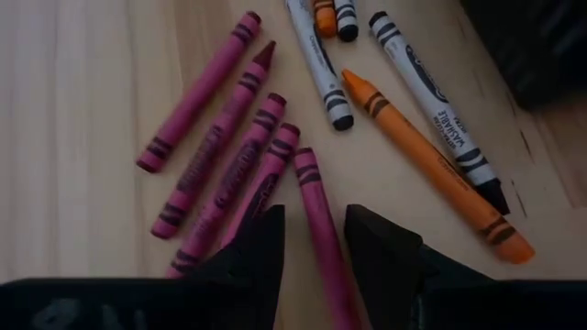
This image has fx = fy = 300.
If the magenta crayon near (325, 238) should be pushed away from the purple crayon near (227, 122), do the fingers go on its left or right side in the camera image? -> left
Which side of the magenta crayon near (325, 238), left or right from the camera's view, can a gripper come in from sideways with no risk of bumping the purple crayon near (227, 122)? -> right
If the robot collected items in top-down order as shown in the photo, which of the purple crayon near (227, 122) or the magenta crayon near (325, 238) would be collected later? -> the magenta crayon
Reading the picture as a north-up map, is the purple crayon near (227, 122) further south than the magenta crayon near (325, 238)? -> no
